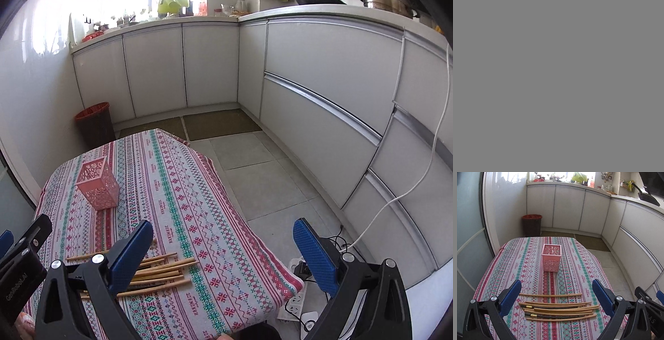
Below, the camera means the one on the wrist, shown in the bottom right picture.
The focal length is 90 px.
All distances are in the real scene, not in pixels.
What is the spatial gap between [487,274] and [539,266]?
10.70 inches

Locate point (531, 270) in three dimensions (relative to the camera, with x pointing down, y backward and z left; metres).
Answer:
(0.064, -0.379, 0.132)

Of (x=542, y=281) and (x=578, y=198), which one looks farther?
(x=578, y=198)

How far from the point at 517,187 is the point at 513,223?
0.41 meters

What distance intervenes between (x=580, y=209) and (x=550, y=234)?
22.38 inches

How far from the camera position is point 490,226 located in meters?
0.34

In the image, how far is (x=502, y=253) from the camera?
17.18 inches

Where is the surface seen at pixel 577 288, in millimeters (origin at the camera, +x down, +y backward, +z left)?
(131, -329, -69)

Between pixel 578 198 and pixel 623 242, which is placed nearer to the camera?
pixel 623 242

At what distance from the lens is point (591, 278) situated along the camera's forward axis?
37.4cm

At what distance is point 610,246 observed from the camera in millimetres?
1067

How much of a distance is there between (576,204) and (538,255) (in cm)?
96.0

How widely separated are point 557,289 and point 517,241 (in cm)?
44.2

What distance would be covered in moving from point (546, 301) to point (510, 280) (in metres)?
0.18

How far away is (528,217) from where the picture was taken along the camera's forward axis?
41.55 inches

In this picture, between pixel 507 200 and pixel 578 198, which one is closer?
pixel 507 200

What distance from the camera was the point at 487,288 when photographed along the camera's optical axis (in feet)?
0.83

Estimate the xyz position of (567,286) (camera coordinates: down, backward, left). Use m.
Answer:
(0.121, -0.335, -0.027)

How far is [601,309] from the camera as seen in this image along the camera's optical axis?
0.26m

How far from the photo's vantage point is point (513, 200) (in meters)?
0.66

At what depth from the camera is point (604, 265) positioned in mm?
842

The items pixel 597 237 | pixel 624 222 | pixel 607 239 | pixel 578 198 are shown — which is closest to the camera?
pixel 624 222

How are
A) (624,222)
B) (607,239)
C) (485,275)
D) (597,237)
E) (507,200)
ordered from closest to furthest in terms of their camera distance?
(485,275)
(507,200)
(624,222)
(607,239)
(597,237)
